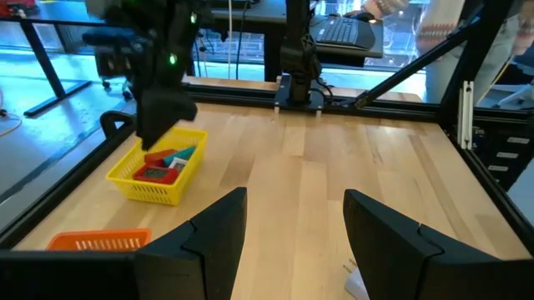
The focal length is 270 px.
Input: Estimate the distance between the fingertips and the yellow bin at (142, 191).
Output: The fingertips are 36.8 centimeters from the yellow bin at (142, 191).
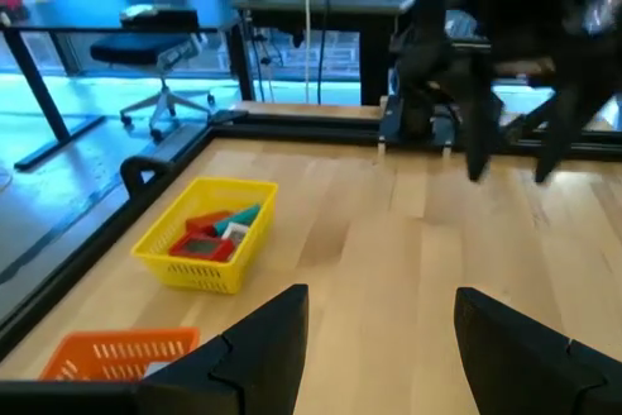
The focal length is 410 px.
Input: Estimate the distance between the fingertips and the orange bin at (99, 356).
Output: The fingertips are 33.2 centimeters from the orange bin at (99, 356).
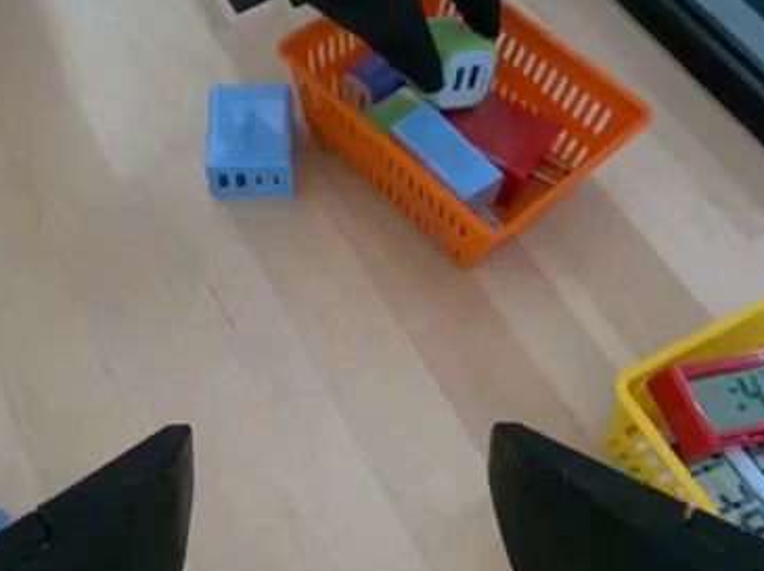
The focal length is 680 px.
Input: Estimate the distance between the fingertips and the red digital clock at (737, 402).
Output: The fingertips are 23.1 centimeters from the red digital clock at (737, 402).
